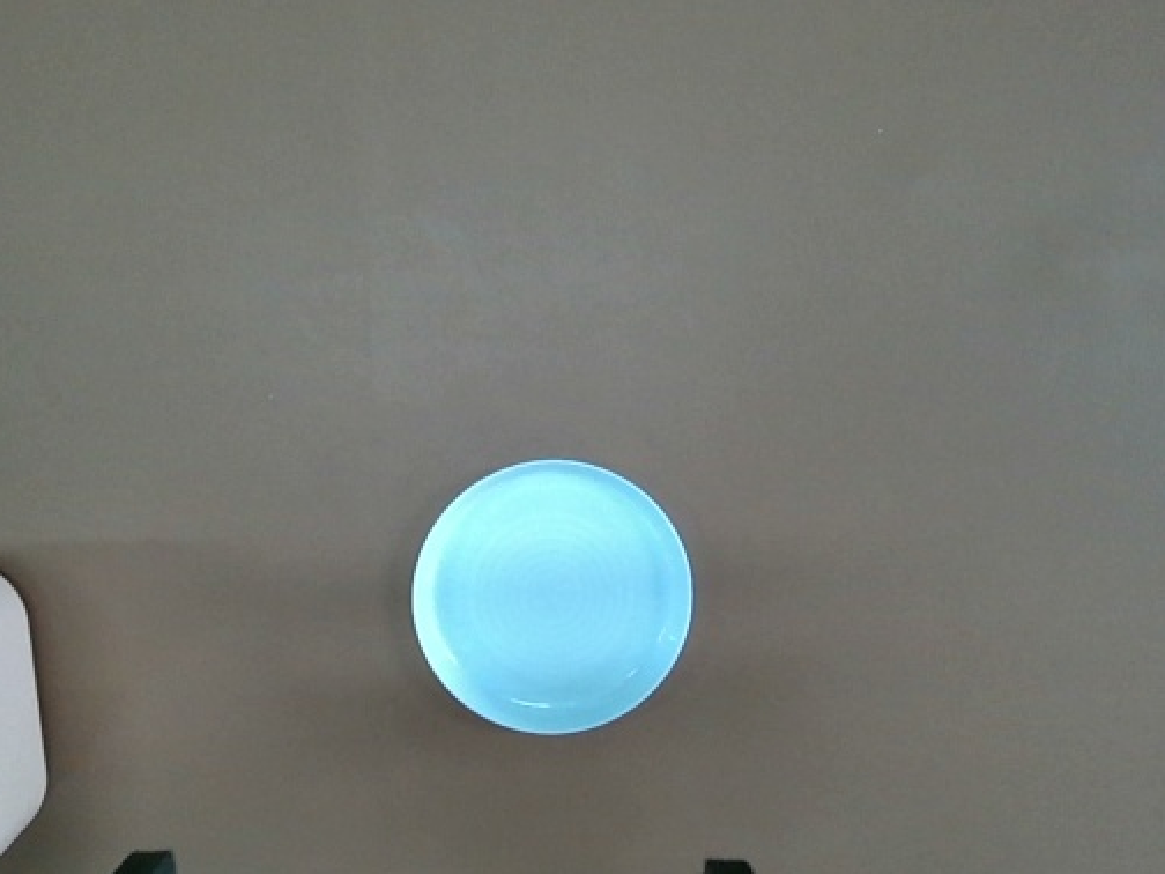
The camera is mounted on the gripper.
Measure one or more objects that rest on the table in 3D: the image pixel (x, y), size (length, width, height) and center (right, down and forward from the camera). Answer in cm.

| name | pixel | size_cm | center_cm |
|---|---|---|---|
| light blue bowl | [551, 597] | [18.0, 17.8, 1.9] | [-2.0, 10.7, 59.3] |

